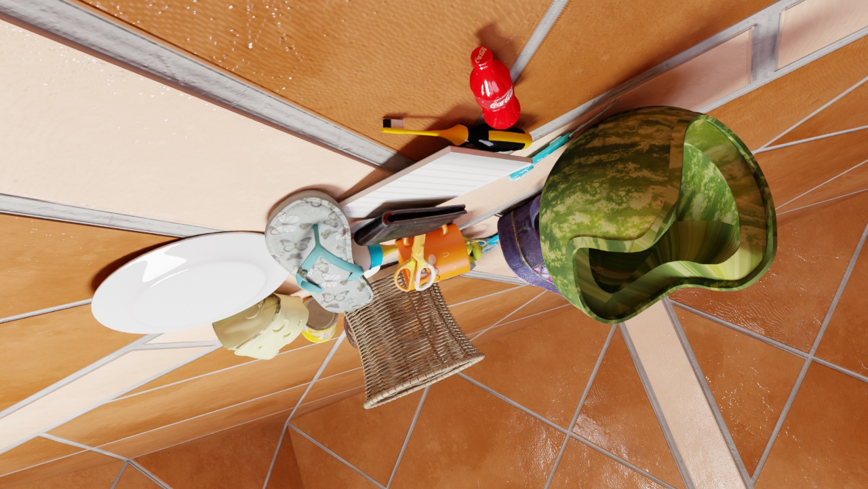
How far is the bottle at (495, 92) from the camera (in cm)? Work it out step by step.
Endpoints: (478, 46), (506, 129)
Physical span ≈ 7.7 cm
Apparent span = √((506 − 478)² + (129 − 46)²) = 88 px
Focal length ≈ 620 px
Depth = focal length × physical span ÷ apparent span = 620 × 7.7 ÷ 88 = 54.2 cm
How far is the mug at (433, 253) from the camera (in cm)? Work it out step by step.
Endpoints: (393, 274), (469, 250)
Physical span ≈ 11.9 cm
Apparent span = √((469 − 393)² + (274 − 250)²) = 80 px
Depth = focal length × physical span ÷ apparent span = 620 × 11.9 ÷ 80 = 92.2 cm
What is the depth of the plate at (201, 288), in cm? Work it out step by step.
Endpoints: (95, 318), (268, 251)
Physical span ≈ 23.3 cm
Apparent span = √((268 − 95)² + (318 − 251)²) = 186 px
Depth = focal length × physical span ÷ apparent span = 620 × 23.3 ÷ 186 = 77.7 cm
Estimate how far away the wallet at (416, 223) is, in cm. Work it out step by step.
Endpoints: (353, 234), (466, 211)
Physical span ≈ 14.7 cm
Apparent span = √((466 − 353)² + (234 − 211)²) = 115 px
Depth = focal length × physical span ÷ apparent span = 620 × 14.7 ÷ 115 = 79.3 cm
